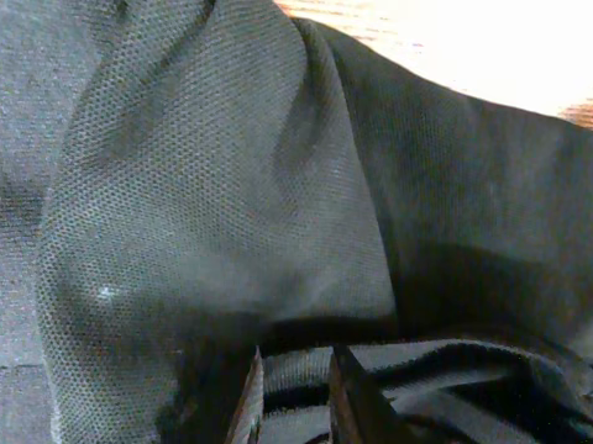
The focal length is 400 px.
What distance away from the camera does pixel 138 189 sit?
0.226 feet

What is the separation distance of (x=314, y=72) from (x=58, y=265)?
0.202 feet

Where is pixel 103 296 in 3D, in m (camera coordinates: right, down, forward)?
(-0.037, 0.014, 0.076)

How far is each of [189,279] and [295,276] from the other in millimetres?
24

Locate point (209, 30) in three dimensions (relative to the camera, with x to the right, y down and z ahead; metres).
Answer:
(-0.015, -0.033, 0.068)

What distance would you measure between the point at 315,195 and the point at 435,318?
0.234ft

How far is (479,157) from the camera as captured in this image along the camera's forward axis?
0.113m

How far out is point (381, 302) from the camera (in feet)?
0.351

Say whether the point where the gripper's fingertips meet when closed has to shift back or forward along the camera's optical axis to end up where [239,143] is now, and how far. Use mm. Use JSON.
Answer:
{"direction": "back", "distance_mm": 21}

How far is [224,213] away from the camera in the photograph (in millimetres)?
77

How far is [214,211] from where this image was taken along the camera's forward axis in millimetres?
76

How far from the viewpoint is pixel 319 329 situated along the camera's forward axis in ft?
0.345

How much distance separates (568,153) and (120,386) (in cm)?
13.9

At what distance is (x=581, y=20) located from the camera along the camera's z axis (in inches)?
4.64

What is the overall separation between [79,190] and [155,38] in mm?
28

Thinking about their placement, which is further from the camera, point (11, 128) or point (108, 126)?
point (11, 128)

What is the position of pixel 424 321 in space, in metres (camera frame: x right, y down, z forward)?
(0.042, 0.033, 0.130)

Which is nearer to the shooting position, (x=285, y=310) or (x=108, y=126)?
(x=108, y=126)

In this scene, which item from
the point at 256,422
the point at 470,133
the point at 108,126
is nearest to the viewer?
the point at 108,126

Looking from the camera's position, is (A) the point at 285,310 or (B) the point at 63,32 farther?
(A) the point at 285,310

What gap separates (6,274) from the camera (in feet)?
0.336

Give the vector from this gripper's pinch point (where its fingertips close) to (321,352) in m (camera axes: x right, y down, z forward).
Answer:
(0.007, 0.000, 0.008)

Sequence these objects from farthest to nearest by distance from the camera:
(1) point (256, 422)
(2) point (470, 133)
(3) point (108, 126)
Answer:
(2) point (470, 133), (1) point (256, 422), (3) point (108, 126)

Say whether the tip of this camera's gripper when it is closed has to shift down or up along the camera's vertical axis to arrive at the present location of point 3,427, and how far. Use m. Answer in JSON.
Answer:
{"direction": "down", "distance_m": 0.035}

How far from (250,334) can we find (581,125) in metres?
0.130

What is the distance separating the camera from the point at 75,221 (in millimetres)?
68

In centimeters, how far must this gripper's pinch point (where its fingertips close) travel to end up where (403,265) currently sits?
4.8
